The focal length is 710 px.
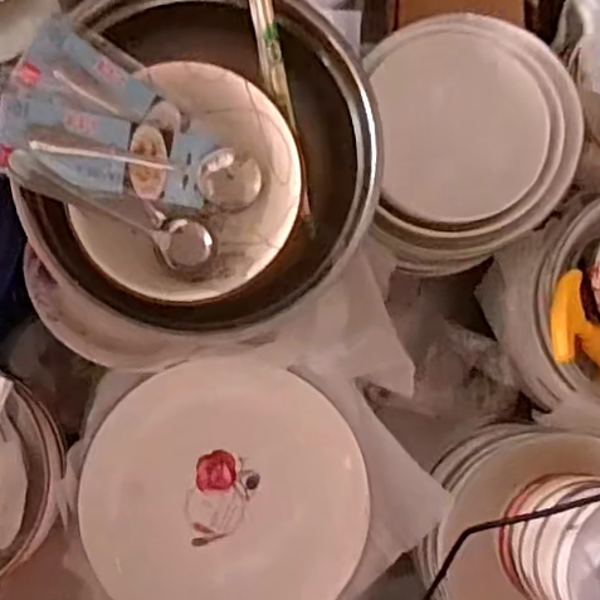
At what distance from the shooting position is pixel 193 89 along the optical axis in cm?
55.6

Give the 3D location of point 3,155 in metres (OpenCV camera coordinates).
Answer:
(-0.211, -0.102, 0.499)

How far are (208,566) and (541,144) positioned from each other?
0.46 meters

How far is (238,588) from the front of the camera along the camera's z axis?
0.62 meters

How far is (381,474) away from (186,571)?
7.71 inches

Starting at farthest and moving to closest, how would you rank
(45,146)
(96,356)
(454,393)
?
(454,393) > (96,356) > (45,146)

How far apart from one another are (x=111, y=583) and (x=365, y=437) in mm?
259

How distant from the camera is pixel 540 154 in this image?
24.91 inches

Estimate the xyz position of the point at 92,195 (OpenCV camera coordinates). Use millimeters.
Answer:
(-157, -78, 535)

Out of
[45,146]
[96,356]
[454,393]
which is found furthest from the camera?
[454,393]

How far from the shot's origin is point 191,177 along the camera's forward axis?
570 millimetres

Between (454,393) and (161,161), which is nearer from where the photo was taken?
(161,161)

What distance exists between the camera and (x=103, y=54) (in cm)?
52.9

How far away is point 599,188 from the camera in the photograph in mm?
671

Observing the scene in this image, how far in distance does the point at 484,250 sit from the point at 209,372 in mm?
261

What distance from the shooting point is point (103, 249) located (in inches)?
20.92

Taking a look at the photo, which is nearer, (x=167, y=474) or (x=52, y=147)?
(x=52, y=147)

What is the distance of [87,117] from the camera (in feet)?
1.72

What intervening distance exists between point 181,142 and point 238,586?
1.264 feet

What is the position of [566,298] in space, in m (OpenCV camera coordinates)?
(0.216, 0.002, 0.615)

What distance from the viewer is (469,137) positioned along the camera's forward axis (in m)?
0.65

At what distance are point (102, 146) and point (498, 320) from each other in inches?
15.97

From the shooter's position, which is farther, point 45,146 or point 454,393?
point 454,393
